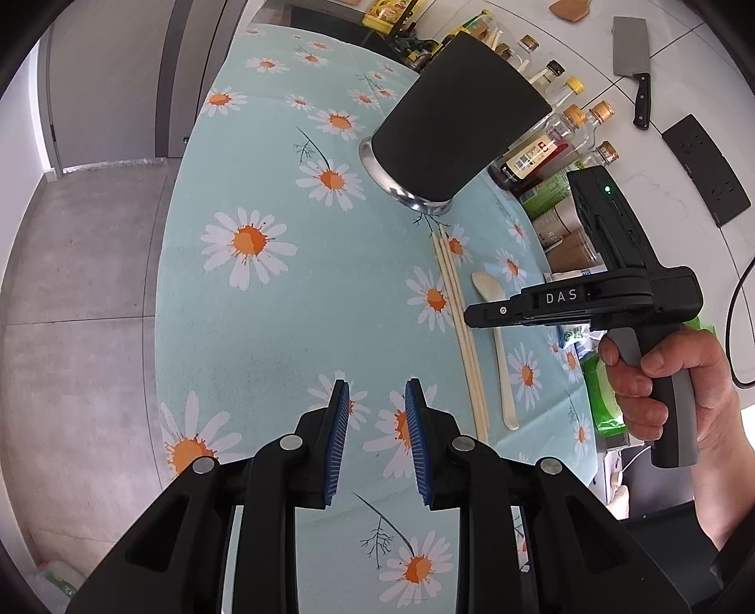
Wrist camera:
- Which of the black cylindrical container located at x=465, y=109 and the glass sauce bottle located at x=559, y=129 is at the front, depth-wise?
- It looks like the black cylindrical container is nearer.
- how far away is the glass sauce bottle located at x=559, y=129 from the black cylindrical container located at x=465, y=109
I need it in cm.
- That's roughly 27.5cm.
